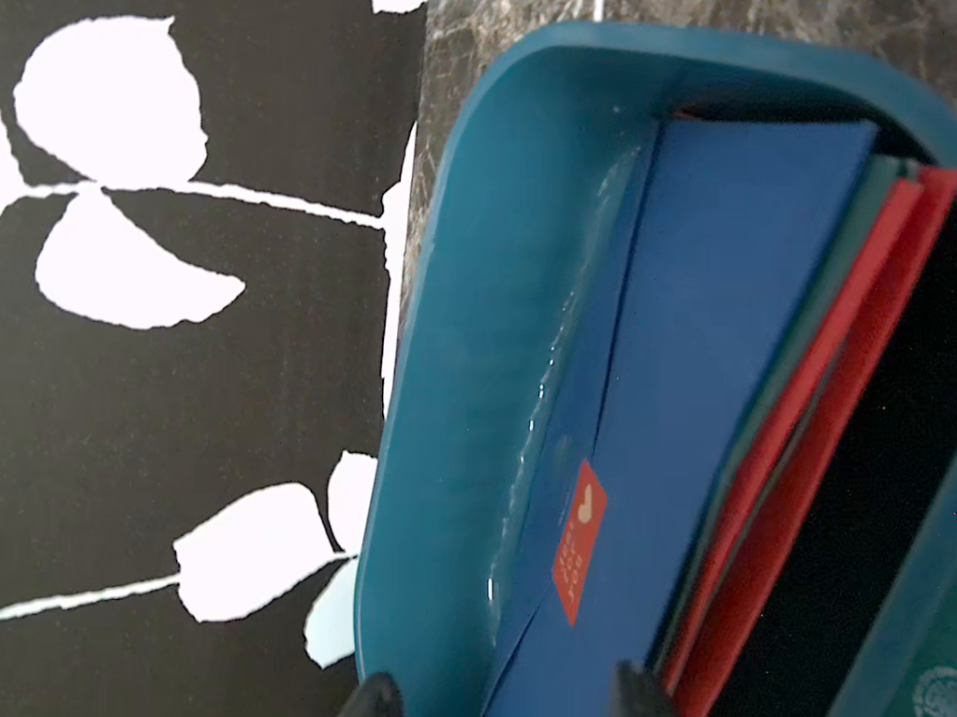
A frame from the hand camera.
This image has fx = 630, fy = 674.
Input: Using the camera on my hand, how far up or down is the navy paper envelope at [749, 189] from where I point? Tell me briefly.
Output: Estimate: 54 mm up.
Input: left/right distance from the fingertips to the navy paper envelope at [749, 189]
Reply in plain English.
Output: Roughly 51 mm to the right for the navy paper envelope at [749, 189].
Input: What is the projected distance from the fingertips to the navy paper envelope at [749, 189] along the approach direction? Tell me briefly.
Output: 69 mm.
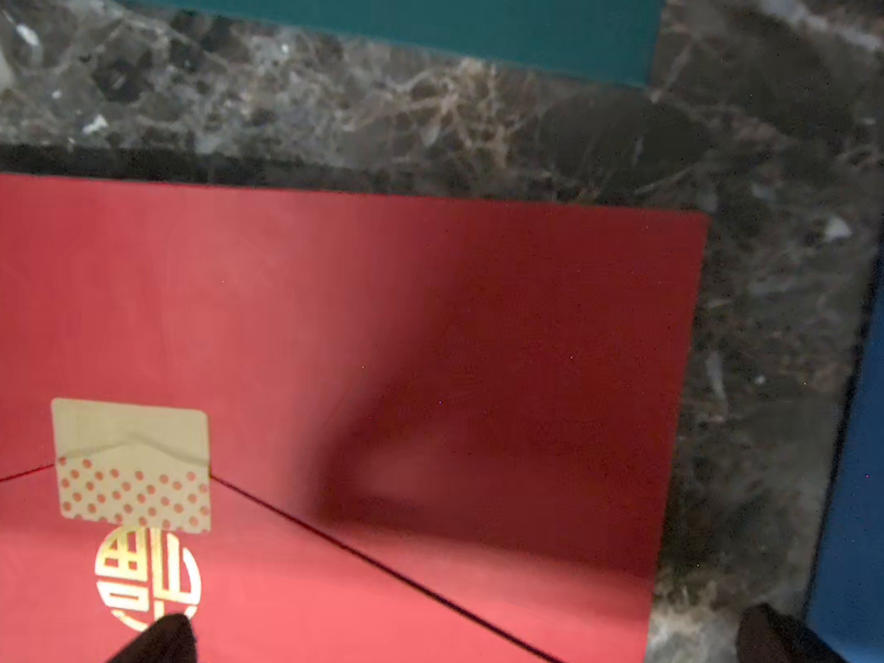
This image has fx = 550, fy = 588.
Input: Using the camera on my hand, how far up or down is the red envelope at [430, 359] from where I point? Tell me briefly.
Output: Estimate: 34 mm up.
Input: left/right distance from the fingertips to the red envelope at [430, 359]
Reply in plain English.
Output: Roughly 8 mm to the left for the red envelope at [430, 359].
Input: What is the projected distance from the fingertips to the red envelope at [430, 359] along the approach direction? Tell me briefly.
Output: 30 mm.
